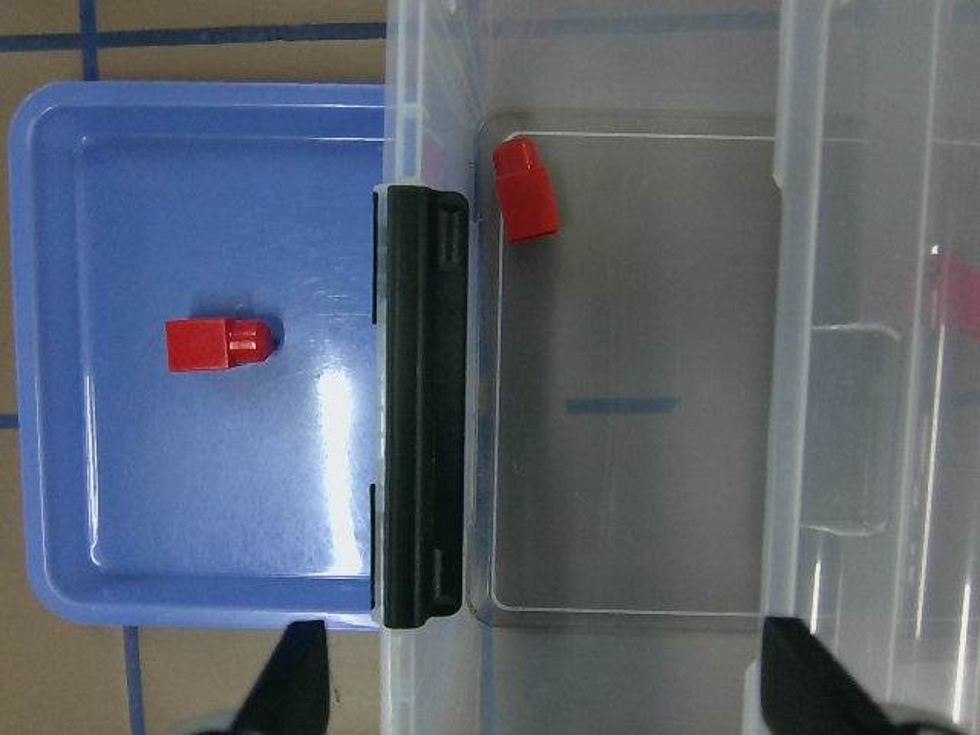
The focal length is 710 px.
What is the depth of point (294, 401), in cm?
45.9
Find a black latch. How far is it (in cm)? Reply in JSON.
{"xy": [426, 236], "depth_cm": 28.1}
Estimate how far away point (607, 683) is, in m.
0.472
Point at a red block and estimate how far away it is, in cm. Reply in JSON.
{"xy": [219, 343], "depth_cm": 42.6}
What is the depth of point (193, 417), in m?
0.461
